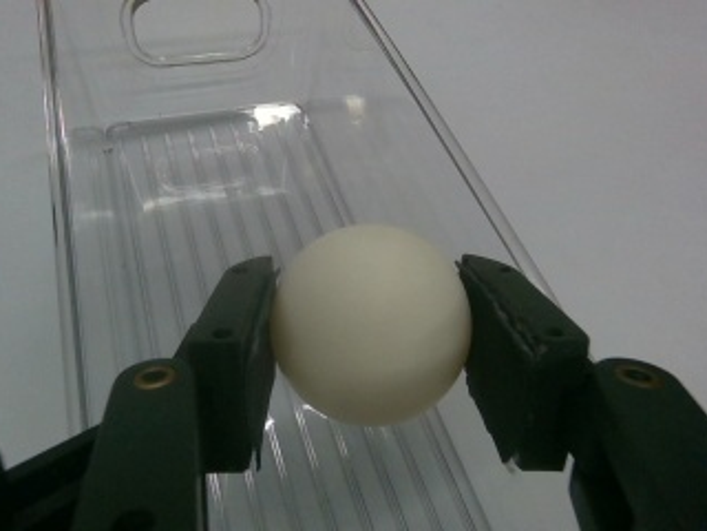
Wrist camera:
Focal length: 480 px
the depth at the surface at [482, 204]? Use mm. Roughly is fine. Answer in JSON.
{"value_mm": 224}
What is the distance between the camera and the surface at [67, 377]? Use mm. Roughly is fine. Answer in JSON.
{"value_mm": 150}
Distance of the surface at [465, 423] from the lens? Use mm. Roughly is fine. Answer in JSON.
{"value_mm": 167}
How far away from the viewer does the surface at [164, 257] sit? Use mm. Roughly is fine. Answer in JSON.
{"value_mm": 179}
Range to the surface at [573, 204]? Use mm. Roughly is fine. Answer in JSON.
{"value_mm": 234}
